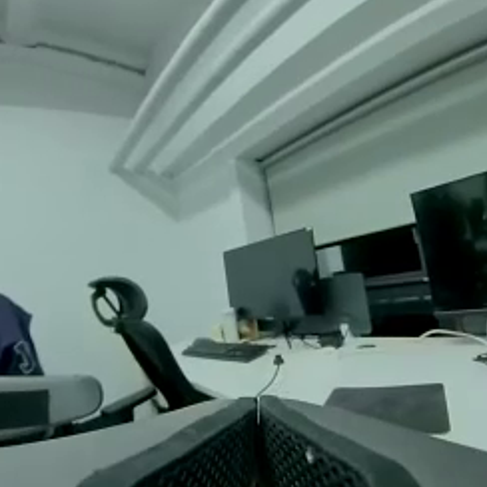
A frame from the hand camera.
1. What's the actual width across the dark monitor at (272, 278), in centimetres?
34.4
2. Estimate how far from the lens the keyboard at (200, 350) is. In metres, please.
1.239
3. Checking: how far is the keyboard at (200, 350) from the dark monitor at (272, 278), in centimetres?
43.8
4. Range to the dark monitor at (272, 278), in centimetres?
127.9
